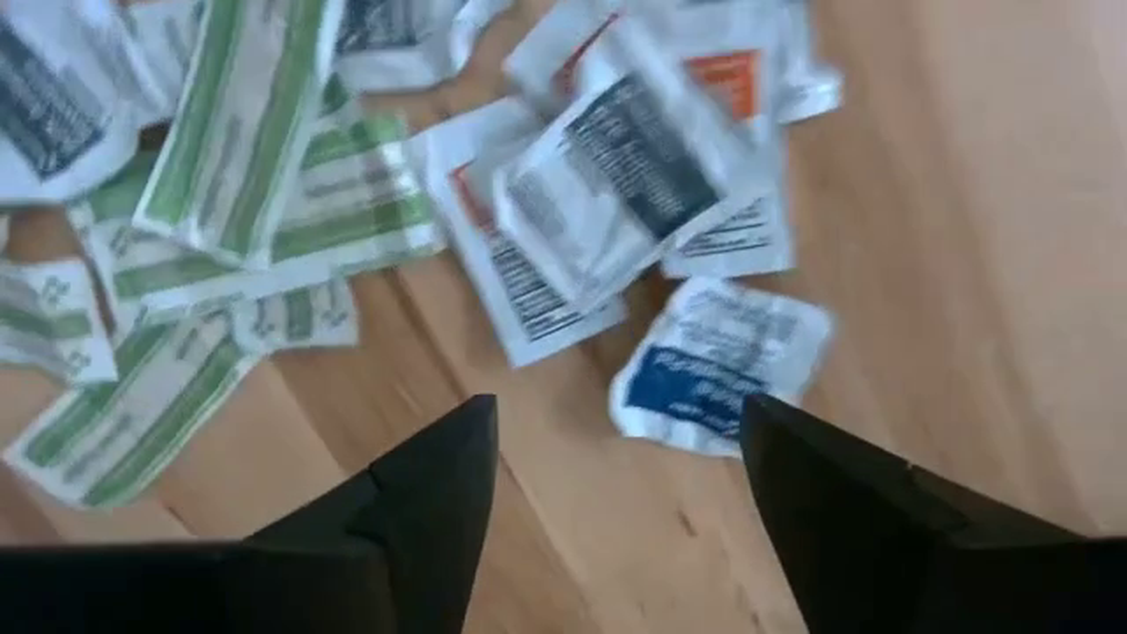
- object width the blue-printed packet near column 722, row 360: 47 mm.
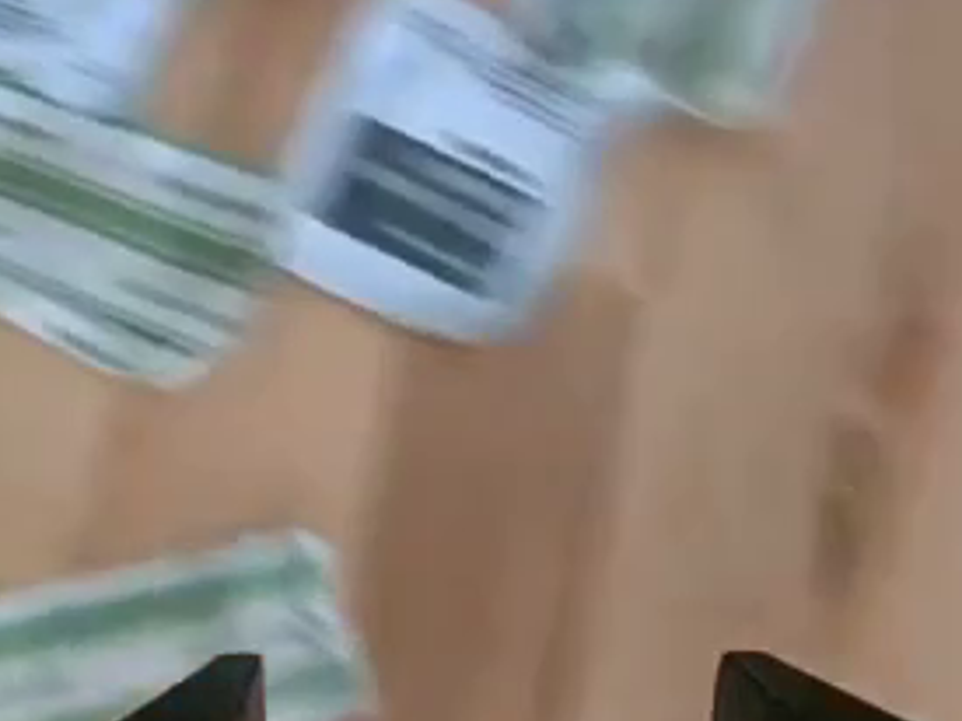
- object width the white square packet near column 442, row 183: 53 mm.
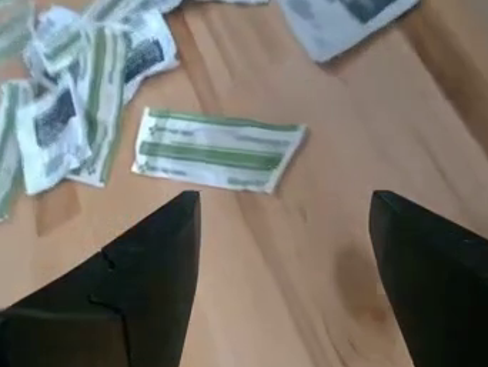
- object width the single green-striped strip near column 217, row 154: 33 mm.
